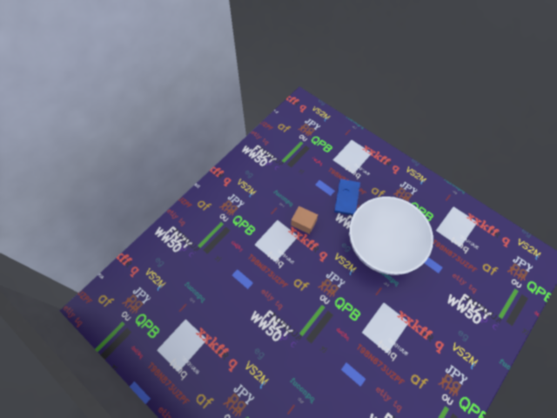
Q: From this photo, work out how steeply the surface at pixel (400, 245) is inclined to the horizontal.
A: ~8 degrees
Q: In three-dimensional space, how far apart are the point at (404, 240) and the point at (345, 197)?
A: ~150 mm
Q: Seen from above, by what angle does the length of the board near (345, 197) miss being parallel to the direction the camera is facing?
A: ~13 degrees
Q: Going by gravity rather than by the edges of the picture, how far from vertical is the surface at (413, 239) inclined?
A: ~44 degrees
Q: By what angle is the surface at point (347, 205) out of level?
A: ~0 degrees
